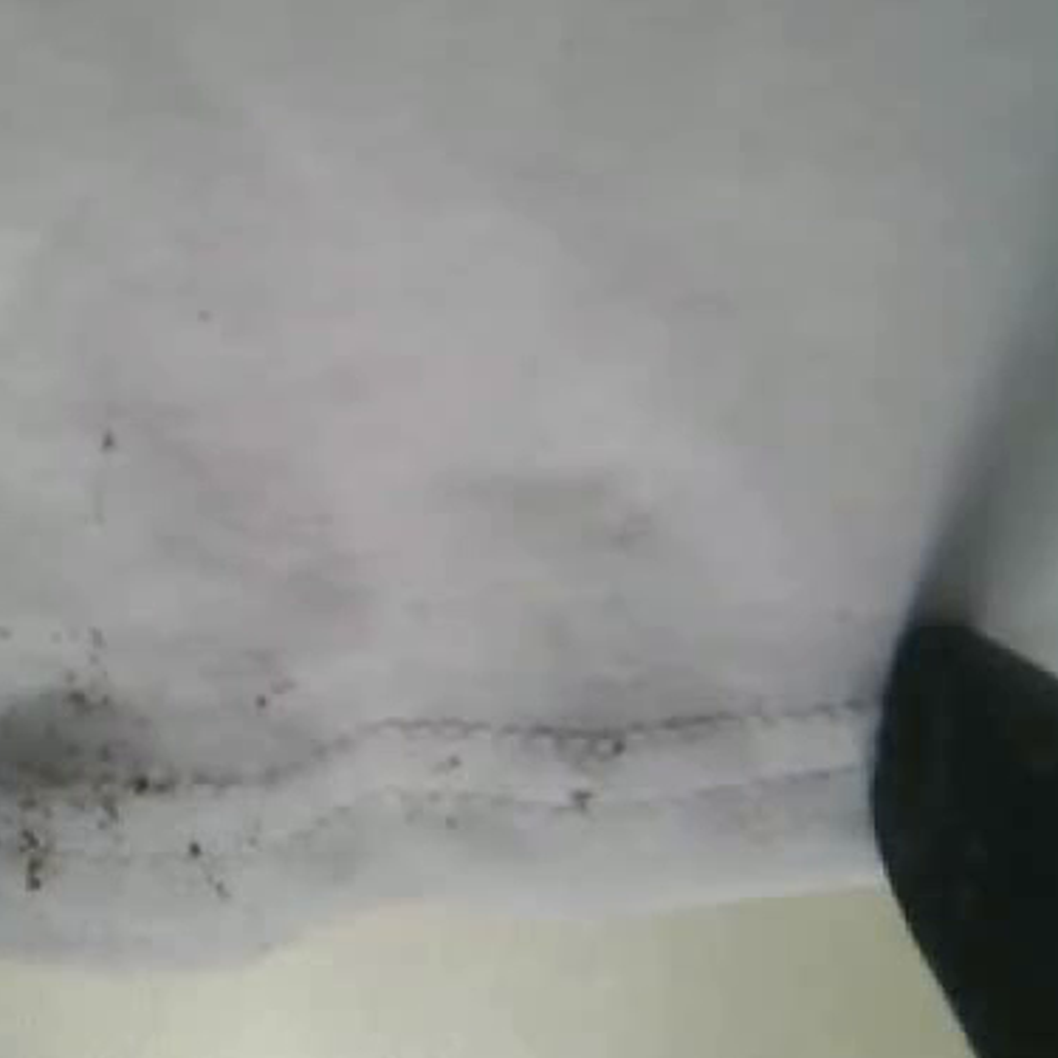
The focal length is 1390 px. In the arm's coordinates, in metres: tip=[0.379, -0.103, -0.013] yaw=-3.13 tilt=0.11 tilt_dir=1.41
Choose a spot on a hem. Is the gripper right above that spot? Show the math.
Hem: at (334, 749)
Where the gripper would land: (346, 736)
Error right in the picture: about -0.001 m
Error up in the picture: about -0.001 m
Picture right, in the arm's axes = (cos(yaw), sin(yaw)) = (cos(-3.13), sin(-3.13)) = (-1.000, -0.012)
Picture up, in the arm's axes = (-sin(yaw), cos(yaw)) = (0.012, -1.000)
Move = error right * picture right + error up * picture up = -0.001 * (-1.000, -0.012) + (-0.001) * (0.012, -1.000) = (0.001, 0.001) m
Goal = tip + move = (0.379, -0.103) + (0.001, 0.001) = (0.380, -0.102) m
Length of the move = sqrt(0.001^2 + 0.001^2) = 0.001 m
Lined up (within 0.02 m)? 0.001 < 0.02, so yes
